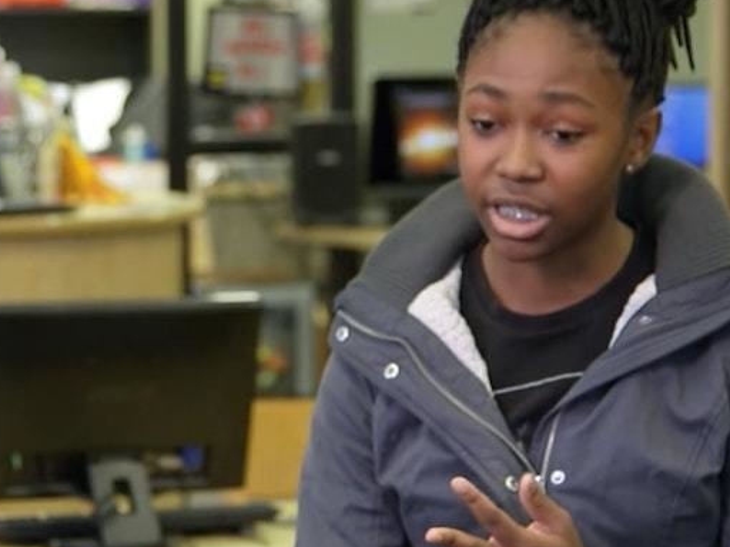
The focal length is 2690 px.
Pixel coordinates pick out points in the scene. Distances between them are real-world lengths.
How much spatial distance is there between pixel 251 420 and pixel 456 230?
2161 millimetres

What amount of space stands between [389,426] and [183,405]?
81.8 inches

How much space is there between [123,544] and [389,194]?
559cm

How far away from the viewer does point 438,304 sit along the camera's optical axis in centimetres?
204

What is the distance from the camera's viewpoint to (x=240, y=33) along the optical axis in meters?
9.51

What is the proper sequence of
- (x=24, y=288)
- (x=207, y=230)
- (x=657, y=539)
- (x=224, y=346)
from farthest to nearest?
(x=207, y=230)
(x=24, y=288)
(x=224, y=346)
(x=657, y=539)

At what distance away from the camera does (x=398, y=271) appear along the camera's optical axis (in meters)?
2.08

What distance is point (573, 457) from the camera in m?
1.95

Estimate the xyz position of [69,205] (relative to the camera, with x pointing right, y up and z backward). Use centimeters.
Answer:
(-76, 17, -687)

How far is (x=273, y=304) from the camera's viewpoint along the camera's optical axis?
374 inches

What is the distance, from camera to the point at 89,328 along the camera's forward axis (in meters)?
3.96

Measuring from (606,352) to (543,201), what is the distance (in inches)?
4.9

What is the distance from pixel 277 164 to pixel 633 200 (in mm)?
7507

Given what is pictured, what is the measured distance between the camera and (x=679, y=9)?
79.3 inches

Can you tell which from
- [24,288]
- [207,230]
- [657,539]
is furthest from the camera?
[207,230]

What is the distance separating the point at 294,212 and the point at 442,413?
7461 mm

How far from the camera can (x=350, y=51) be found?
9.68 meters

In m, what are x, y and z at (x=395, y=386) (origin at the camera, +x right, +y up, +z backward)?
(0.02, -0.08, -2.00)

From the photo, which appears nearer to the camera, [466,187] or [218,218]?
[466,187]

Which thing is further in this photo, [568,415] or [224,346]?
[224,346]

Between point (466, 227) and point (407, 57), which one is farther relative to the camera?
point (407, 57)

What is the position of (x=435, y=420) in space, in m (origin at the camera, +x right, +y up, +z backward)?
(0.05, -0.11, -1.97)

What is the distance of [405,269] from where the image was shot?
208cm
